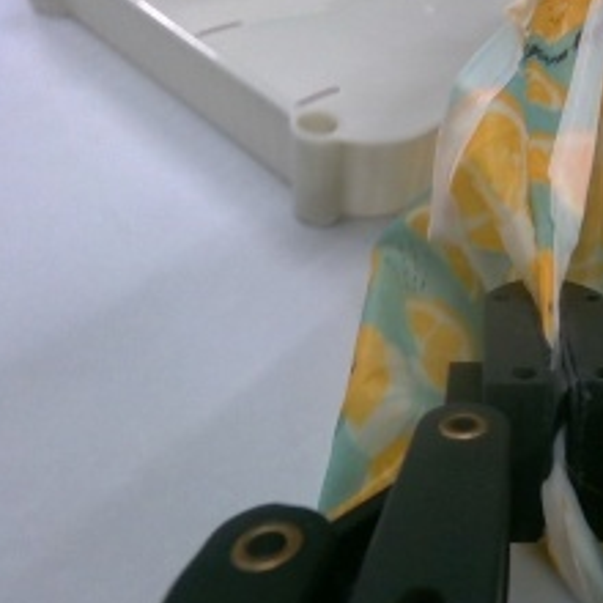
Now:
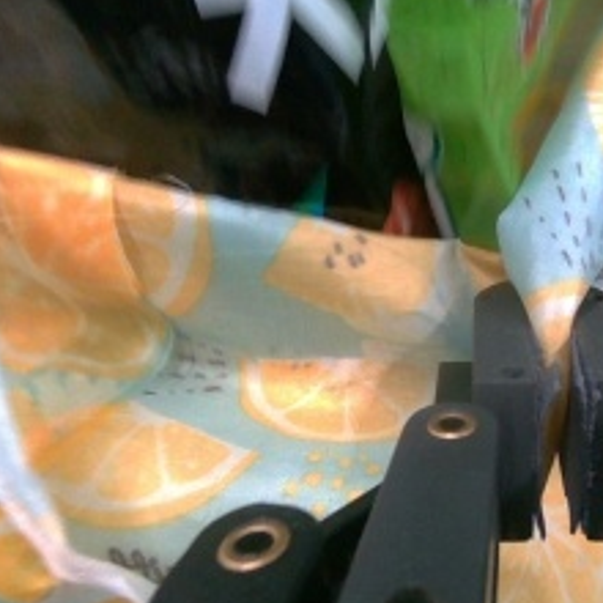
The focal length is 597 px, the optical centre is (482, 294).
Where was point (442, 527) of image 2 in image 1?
on the gripper
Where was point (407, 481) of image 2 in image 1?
on the gripper
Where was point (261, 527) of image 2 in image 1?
on the gripper
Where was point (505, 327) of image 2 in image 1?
on the gripper
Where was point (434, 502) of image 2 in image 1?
on the gripper
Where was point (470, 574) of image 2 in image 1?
on the gripper
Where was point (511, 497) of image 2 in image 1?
on the gripper
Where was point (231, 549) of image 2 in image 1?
on the gripper
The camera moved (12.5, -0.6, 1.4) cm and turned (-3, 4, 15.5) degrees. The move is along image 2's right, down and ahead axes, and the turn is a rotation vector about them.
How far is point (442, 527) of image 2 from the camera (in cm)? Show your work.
Match in image 1: it moves with the camera, so can't triangulate
Depth ≈ 5.8 cm
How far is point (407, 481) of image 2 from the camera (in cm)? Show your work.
Match in image 1: it moves with the camera, so can't triangulate
Depth ≈ 6.5 cm
